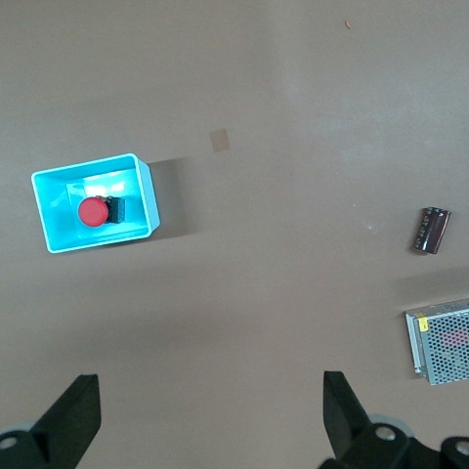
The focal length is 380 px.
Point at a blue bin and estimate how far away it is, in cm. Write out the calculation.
Position in the image: (120, 176)
Endpoints: (40, 214), (153, 192)
Apparent size = sqrt((153 - 40)^2 + (214 - 192)^2) = 115 px
Physical size: about 15.2 cm
Depth = focal length * physical size / apparent size = 380 * 15.2 / 115 = 50.2 cm
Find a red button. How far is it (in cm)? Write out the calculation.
Position in the image: (92, 209)
Endpoints: (93, 197), (93, 227)
Apparent size = 227 - 197 = 30 px
Physical size: about 3.7 cm
Depth = focal length * physical size / apparent size = 380 * 3.7 / 30 = 46.9 cm
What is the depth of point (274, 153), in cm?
53.6
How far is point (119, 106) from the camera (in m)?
0.543
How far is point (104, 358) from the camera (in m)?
0.591
